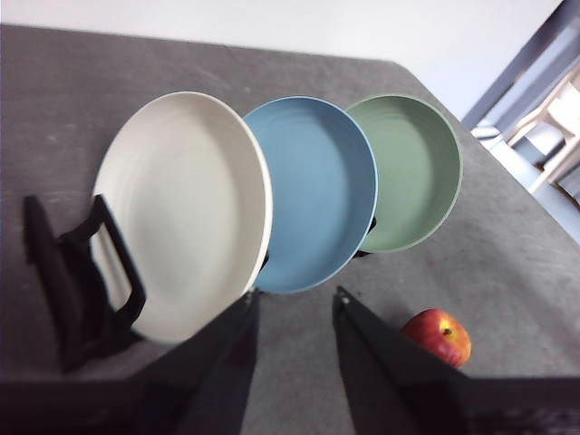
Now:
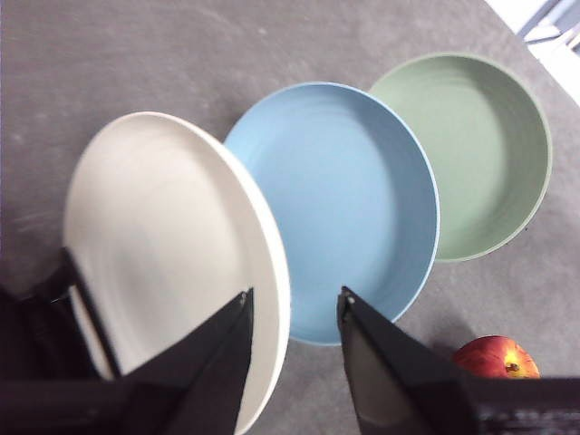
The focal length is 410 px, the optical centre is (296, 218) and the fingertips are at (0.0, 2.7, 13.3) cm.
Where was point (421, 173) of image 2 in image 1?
[368, 165]
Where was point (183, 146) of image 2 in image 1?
[203, 123]
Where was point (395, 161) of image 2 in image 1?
[349, 156]
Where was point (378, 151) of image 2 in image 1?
[337, 150]
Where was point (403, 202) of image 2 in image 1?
[353, 186]
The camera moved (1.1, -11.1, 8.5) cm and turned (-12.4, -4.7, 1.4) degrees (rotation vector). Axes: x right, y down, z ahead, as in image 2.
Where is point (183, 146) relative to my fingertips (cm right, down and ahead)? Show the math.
Same point in image 1: (203, 123)
Lens distortion: small
Without the rotation = (203, 123) rotated by (12.4, 4.7, -1.4) degrees = (229, 27)
Disparity in y = 27 - 146 = -119 px
Pixels from centre = 27 - 218 = -191 px
Depth = (focal length * move down - pixels from centre * move ahead) / disparity = (410 * (-11.1) - (-191) * 8.5) / (-119) = (-4551 - (-1623.5)) / (-119) = -2927.5 / (-119) = 24.6 cm
Right of the camera = (x - centre x) * depth / focal length = (183 - 296) * 24.6 / 410 = -6.8 cm
Down from the camera = (y - centre y) * depth / focal length = (146 - 218) * 24.6 / 410 = -4.3 cm
From the fingertips = (right, down, depth) - fingertips = (-6.8, -4.3, 24.6) - (0.0, 2.7, 13.3) = (-6.8, -7.0, 11.3) cm
Between the fingers? no
